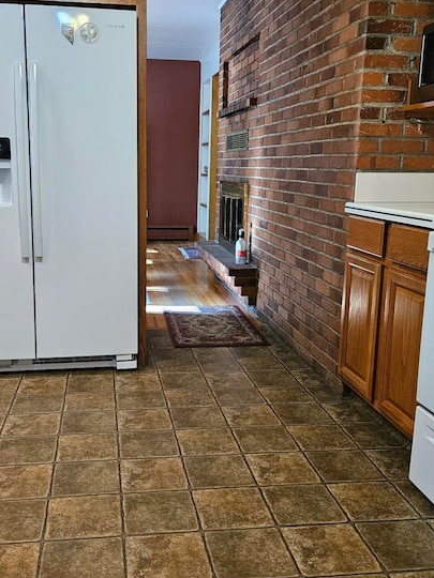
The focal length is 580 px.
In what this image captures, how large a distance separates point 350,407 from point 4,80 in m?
2.15

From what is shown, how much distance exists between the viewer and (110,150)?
2738mm

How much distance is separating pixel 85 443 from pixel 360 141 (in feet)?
5.59

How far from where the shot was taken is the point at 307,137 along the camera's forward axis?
318 centimetres

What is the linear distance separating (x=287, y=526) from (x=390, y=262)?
1.03m

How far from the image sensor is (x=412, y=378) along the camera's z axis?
6.92 ft

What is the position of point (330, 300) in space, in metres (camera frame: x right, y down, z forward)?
(0.56, 0.05, 2.91)

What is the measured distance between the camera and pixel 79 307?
2.88 m

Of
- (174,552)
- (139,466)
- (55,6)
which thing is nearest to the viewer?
(174,552)

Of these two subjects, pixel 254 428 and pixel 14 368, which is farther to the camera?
pixel 14 368

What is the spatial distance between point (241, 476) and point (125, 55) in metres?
1.91

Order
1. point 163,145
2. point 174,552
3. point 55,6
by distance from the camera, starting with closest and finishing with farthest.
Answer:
point 174,552 < point 55,6 < point 163,145

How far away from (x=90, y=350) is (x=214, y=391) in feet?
2.21

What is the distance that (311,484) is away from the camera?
2025mm

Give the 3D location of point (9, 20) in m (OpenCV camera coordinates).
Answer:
(-0.93, -1.20, 2.52)

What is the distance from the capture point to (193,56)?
7866mm

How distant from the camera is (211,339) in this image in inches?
140

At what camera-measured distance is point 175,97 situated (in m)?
8.09

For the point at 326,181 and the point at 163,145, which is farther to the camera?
the point at 163,145

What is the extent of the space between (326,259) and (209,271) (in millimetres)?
2905

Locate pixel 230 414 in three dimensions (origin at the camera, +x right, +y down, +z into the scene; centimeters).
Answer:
(6, 54, 254)

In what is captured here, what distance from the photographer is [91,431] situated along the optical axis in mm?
2348

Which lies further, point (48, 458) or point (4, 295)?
point (4, 295)
